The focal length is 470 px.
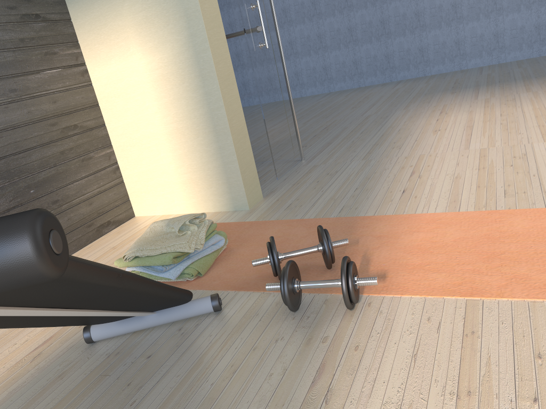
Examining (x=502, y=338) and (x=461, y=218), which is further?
(x=461, y=218)

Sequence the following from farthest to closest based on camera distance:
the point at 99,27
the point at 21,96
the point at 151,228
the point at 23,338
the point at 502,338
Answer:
1. the point at 99,27
2. the point at 21,96
3. the point at 151,228
4. the point at 23,338
5. the point at 502,338

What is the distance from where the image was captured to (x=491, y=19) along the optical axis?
6.46 meters

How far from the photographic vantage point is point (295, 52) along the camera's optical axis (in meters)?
7.71

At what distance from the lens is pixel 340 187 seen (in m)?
2.83

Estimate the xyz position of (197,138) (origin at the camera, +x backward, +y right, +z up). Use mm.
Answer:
(-2753, -439, 386)

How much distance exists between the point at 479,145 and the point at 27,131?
2.68 metres

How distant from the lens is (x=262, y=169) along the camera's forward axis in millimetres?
3675

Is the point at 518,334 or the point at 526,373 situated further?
the point at 518,334

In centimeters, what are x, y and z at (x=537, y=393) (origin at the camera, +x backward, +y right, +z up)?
(-108, 60, -43)

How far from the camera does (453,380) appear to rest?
1.17m

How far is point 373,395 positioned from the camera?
1178 mm

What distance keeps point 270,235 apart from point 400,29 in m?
5.70

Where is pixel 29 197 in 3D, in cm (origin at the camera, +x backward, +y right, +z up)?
(-249, -128, 4)

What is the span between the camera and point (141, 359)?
5.08 ft

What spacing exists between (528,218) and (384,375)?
107 centimetres

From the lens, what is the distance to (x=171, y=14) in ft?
8.29

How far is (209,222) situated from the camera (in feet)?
7.29

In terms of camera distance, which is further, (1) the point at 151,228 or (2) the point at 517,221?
(1) the point at 151,228

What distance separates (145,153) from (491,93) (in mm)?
3472

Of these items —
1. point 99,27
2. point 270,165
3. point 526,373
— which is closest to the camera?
point 526,373

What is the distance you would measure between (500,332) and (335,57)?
675 cm

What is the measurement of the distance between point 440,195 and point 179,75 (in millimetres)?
1541
